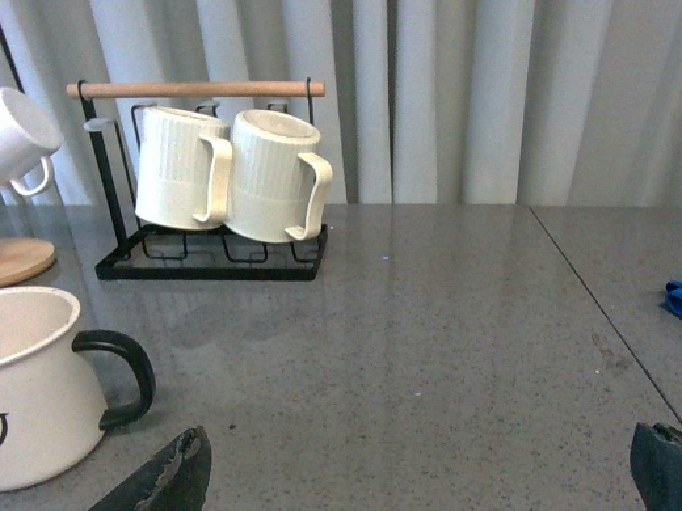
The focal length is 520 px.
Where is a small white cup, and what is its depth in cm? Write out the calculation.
Pixel: (185, 150)
Edges: (177, 229), (189, 111)
Size in pixels = sqrt((189 - 177)**2 + (229 - 111)**2) = 119 px
True size ~ 10.4 cm
Distance = focal length * true size / size in pixels = 520 * 10.4 / 119 = 45.4 cm
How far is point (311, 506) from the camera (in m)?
0.282
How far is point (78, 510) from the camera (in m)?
0.282
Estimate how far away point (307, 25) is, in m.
0.637
